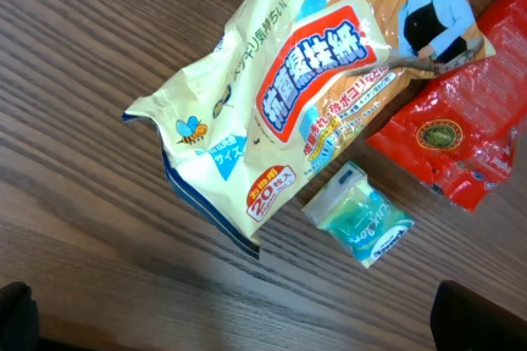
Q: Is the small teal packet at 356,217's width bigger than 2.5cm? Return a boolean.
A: True
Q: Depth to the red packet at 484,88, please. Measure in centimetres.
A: 25.6cm
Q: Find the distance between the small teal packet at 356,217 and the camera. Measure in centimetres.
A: 27.4cm
